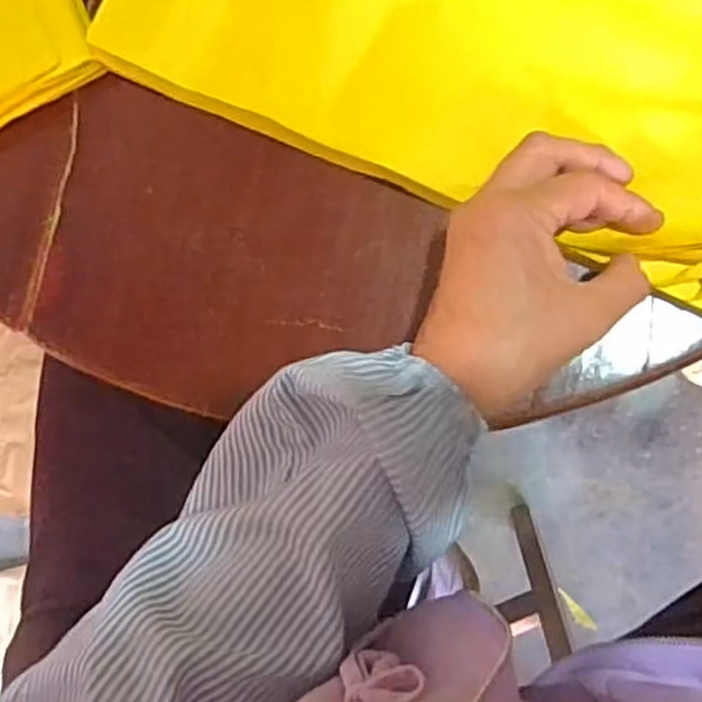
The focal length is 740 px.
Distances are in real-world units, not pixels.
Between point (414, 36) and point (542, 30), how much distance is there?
0.212 feet

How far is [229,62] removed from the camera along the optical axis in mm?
388

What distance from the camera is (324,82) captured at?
0.382 m

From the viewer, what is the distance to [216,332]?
1.357 feet

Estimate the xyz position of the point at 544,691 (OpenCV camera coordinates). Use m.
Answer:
(0.083, 0.141, 0.313)

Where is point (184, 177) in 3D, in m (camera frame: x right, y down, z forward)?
(-0.089, -0.097, 0.411)

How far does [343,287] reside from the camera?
0.399 m

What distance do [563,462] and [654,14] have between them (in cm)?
59.6

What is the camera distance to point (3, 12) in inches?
16.31

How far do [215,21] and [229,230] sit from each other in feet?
0.356

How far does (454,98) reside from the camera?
14.66 inches

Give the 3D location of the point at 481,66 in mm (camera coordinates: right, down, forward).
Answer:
(68, -147, 371)

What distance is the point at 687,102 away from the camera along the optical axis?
0.352m

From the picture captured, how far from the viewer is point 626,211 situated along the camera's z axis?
33.9 cm

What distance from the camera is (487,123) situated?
0.369 m

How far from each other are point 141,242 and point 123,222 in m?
0.016

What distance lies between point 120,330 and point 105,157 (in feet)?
0.320
